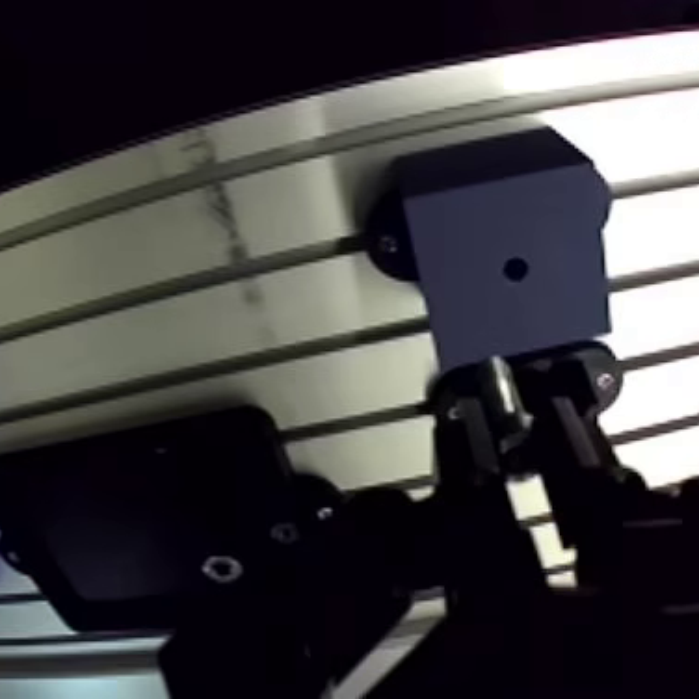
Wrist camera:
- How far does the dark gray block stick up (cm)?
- 7.1 cm
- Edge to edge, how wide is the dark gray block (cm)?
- 7.4 cm
